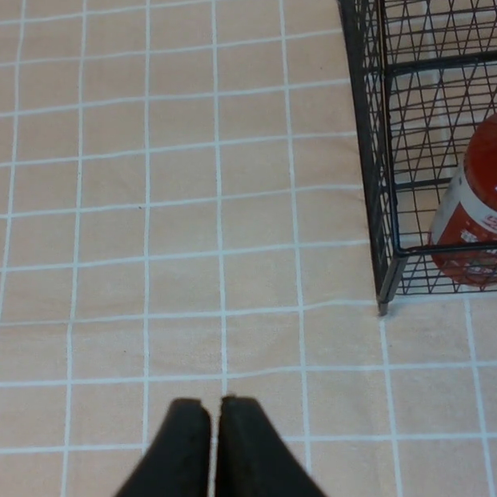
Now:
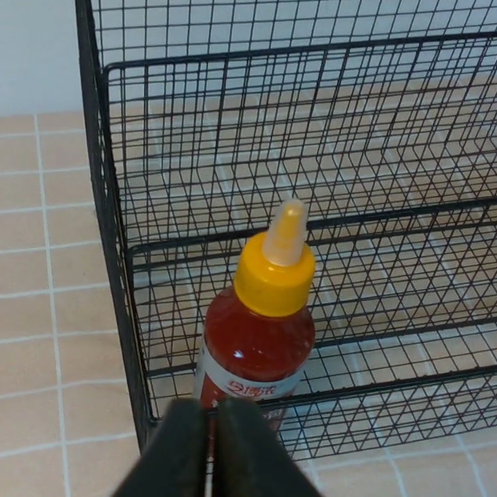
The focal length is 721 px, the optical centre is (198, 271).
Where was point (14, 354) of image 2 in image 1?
[250, 154]
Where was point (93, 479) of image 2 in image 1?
[324, 281]
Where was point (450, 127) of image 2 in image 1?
out of view
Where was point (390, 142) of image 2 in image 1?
out of view
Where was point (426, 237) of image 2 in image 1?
out of view
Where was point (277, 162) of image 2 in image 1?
out of view
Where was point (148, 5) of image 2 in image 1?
out of view
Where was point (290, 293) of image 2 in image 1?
out of view
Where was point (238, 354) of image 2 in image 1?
out of view
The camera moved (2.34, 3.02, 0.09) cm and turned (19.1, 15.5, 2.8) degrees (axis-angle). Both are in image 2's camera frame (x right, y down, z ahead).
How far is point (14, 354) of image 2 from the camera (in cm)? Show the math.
In image 1: (250, 154)
Lens distortion: small
With the camera's turn undone = (250, 154) rotated by (-19.1, -15.5, -2.8) degrees = (51, 401)
Shift in y = 401 - 354 = 47 px
Pixels from centre = 401 - 271 = 130 px
Depth = (focal length × move down - pixels from centre × move ahead) / shift = (721 × 3.02 - 130 × 0.09) / 47 = (2177.42 - 11.7) / 47 = 2165.72 / 47 = 46.1 cm
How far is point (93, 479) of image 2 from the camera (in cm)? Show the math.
In image 1: (324, 281)
Lens distortion: small
With the camera's turn undone = (324, 281) rotated by (-19.1, -15.5, -2.8) degrees = (134, 530)
Shift in y = 530 - 479 = 51 px
Pixels from centre = 530 - 271 = 259 px
Depth = (focal length × move down - pixels from centre × move ahead) / shift = (721 × 3.02 - 259 × 0.09) / 51 = (2177.42 - 23.31) / 51 = 2154.11 / 51 = 42.2 cm
